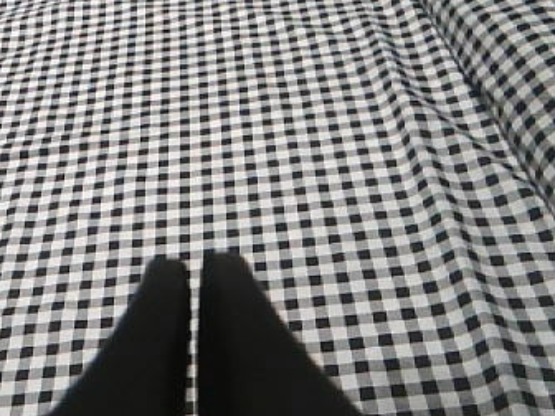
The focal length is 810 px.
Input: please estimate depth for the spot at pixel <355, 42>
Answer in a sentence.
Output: The spot at pixel <355, 42> appears at a camera distance of 888 mm.
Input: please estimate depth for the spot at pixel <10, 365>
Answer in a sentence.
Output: The spot at pixel <10, 365> appears at a camera distance of 634 mm.
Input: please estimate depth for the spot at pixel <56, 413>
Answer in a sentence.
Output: The spot at pixel <56, 413> appears at a camera distance of 78 mm.
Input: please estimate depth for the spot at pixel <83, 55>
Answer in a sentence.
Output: The spot at pixel <83, 55> appears at a camera distance of 941 mm.
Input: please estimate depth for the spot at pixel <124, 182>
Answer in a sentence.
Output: The spot at pixel <124, 182> appears at a camera distance of 768 mm.
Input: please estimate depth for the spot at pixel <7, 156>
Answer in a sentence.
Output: The spot at pixel <7, 156> appears at a camera distance of 820 mm.
